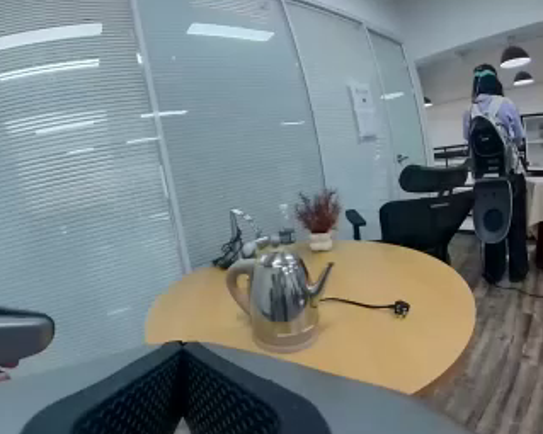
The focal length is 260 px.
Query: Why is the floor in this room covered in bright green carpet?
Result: It isn't; the floor is brownish-grey and wood-look.
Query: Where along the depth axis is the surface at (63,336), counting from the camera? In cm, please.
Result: 84.1 centimeters.
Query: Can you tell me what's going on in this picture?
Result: A shiny metal kettle sits on a round wooden table beside a frosted or blinded glass wall, with a dark office chair behind it and a person standing in the background.
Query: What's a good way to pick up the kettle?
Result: Grip it by its handle and keep it upright.
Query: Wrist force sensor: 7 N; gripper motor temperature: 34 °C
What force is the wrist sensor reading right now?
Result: 7 N
